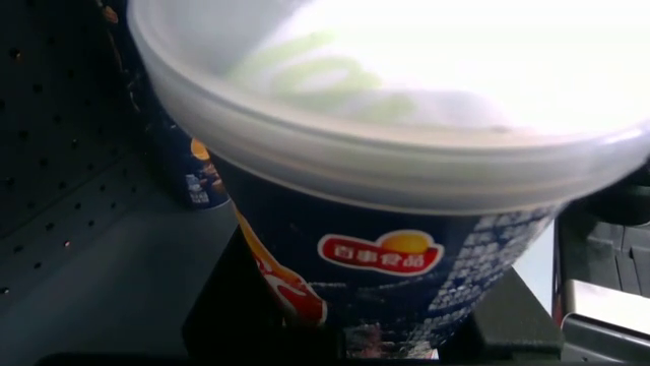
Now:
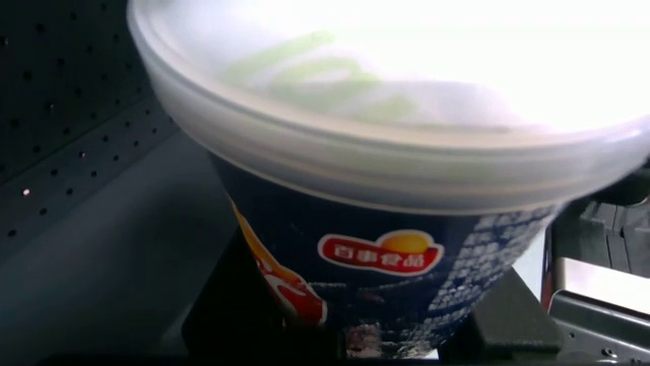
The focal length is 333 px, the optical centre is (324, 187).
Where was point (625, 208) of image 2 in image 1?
[632, 229]
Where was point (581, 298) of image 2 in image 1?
[592, 321]
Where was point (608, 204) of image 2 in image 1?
[616, 225]
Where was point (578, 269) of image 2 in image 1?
[588, 292]
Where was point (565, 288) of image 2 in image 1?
[575, 311]
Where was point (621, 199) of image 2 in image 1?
[628, 220]
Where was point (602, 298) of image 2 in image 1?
[614, 321]
